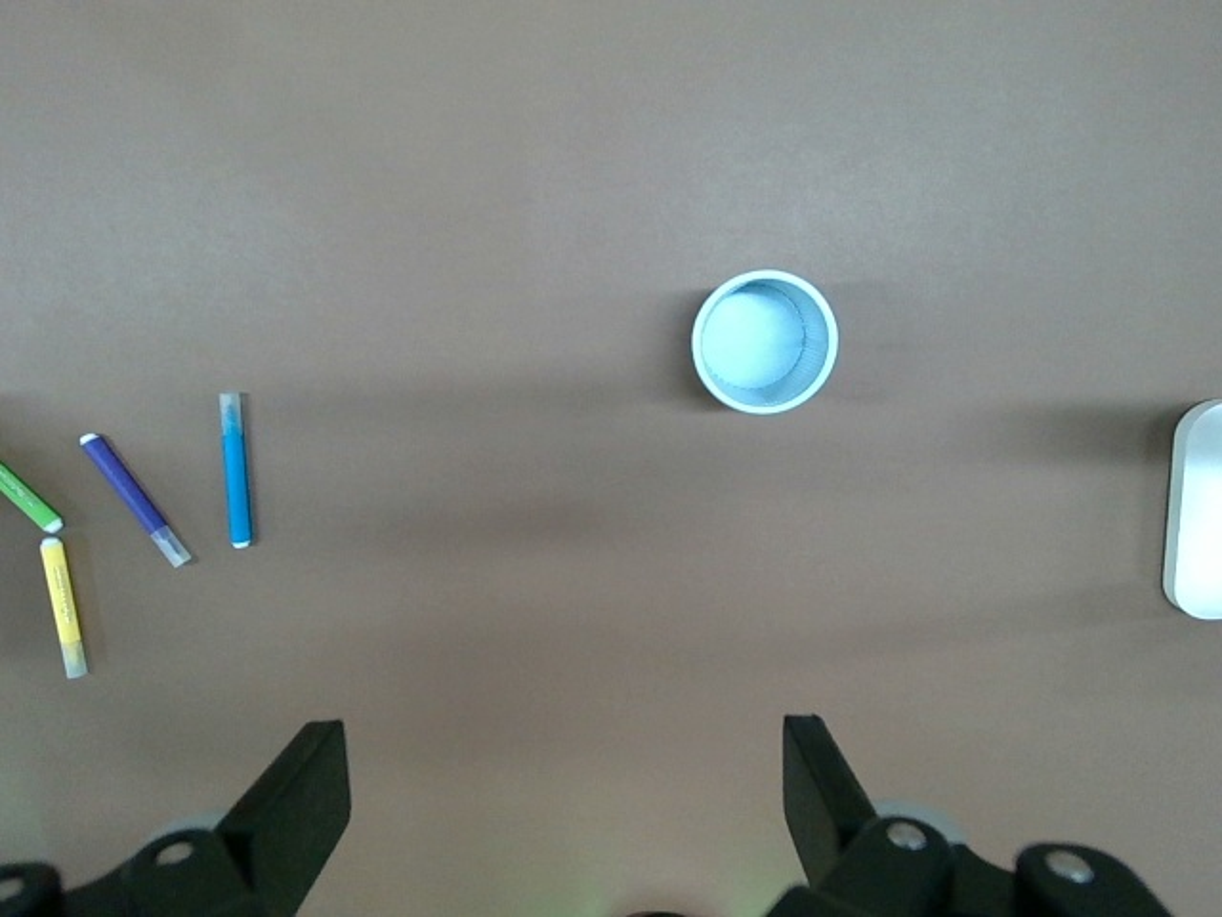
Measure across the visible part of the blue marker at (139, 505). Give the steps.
Actual span ≈ 13.0 cm
Opposite edges: (86, 433), (182, 562)
Apparent span = sqrt((182 - 86)^2 + (562 - 433)^2) = 161 px
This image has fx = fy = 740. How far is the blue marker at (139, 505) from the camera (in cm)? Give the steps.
Depth = focal length * actual span / apparent span = 740 * 13.0 / 161 = 59.8 cm
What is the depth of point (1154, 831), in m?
0.620
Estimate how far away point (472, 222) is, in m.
0.554
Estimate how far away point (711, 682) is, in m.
0.623
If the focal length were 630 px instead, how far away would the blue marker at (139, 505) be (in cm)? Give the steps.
Depth = focal length * actual span / apparent span = 630 * 13.0 / 161 = 50.9 cm
